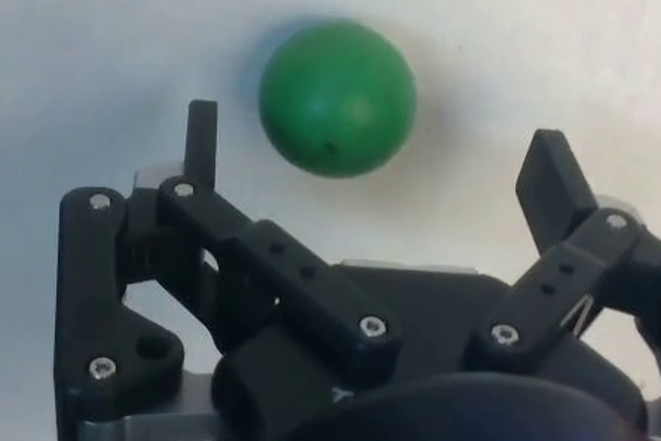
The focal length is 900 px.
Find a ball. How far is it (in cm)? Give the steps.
Position in the image: (339, 89)
Edge pixels: (282, 45), (392, 155)
Apparent span = √((392 - 282)² + (155 - 45)²) = 156 px
Real span ≈ 4.2 cm
Depth = focal length × real span / apparent span = 900 × 4.2 / 156 = 24.2 cm
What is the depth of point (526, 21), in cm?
26.0
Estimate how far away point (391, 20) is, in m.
0.26
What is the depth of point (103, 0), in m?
0.26
